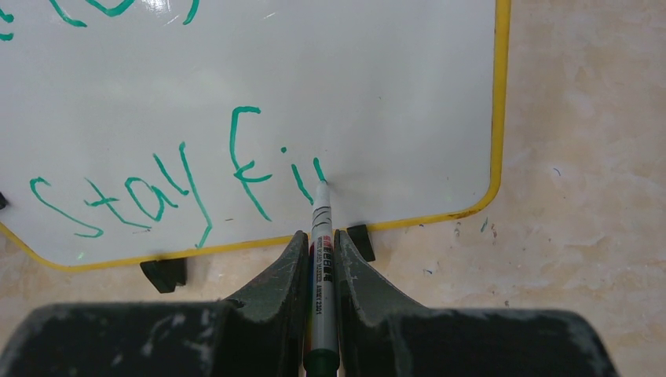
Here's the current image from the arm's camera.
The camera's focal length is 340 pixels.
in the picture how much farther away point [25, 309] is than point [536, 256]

~75 millimetres

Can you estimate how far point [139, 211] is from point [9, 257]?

~205 millimetres

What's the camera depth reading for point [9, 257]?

~324 millimetres

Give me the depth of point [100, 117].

~192 millimetres

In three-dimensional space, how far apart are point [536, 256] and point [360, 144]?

~146 millimetres

